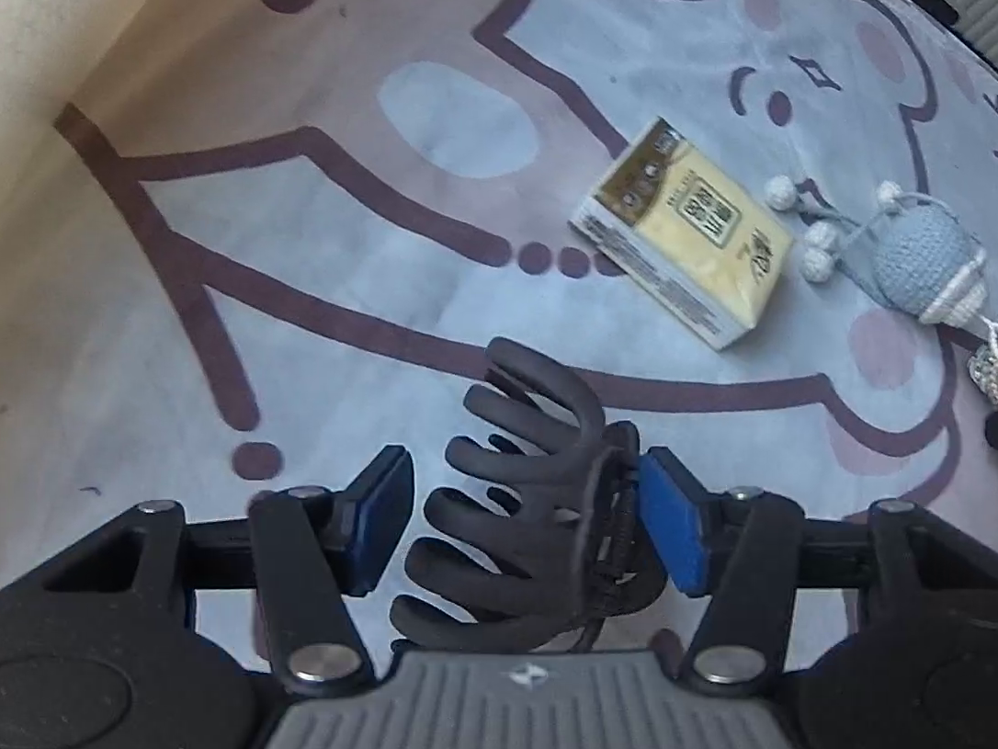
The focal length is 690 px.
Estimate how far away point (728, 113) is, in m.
0.306
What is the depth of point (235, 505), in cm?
17.8
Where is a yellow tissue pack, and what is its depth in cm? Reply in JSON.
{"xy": [668, 215], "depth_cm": 23.2}
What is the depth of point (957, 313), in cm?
26.8
